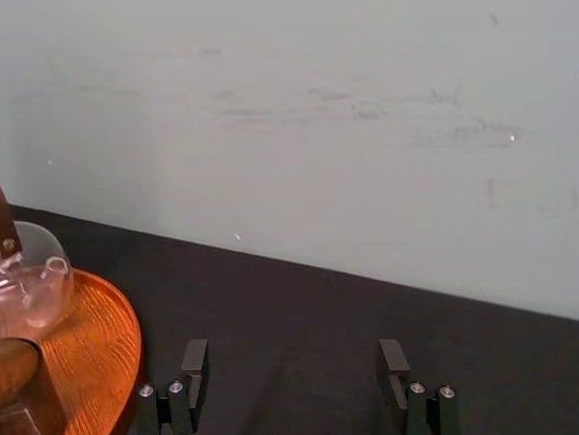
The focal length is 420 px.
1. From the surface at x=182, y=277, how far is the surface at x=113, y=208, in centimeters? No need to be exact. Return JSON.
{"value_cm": 17}
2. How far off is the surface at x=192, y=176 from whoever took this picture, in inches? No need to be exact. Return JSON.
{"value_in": 19}
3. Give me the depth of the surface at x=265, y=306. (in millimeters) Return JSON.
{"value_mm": 400}
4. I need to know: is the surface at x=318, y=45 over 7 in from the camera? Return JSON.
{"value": true}
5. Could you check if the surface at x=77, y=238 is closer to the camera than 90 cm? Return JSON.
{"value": true}
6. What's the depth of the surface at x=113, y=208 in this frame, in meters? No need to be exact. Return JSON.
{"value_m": 0.54}
